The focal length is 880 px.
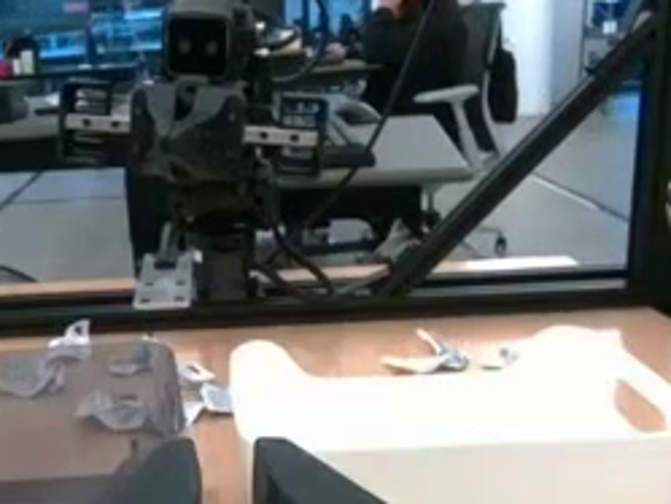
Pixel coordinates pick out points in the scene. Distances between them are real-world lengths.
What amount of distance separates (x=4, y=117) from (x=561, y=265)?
71.7 centimetres

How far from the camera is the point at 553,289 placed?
0.803m

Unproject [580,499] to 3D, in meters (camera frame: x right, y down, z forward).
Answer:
(0.100, 0.105, 0.392)

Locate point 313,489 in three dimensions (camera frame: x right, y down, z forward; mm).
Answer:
(-2, 24, 88)

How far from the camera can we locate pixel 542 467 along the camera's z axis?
15.07 inches

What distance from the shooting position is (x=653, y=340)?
730 mm

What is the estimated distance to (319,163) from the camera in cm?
61.3

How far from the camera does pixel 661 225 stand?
780mm

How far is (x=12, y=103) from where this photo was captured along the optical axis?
111.7 centimetres

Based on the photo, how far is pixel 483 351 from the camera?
0.700 metres

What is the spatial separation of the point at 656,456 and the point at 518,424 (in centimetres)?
10.8

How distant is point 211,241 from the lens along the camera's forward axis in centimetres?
75.8

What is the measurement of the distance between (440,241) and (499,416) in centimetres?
30.5

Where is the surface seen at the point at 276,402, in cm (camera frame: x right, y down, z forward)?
(-3.2, 7.9, 46.0)

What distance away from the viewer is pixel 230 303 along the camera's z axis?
2.507 feet
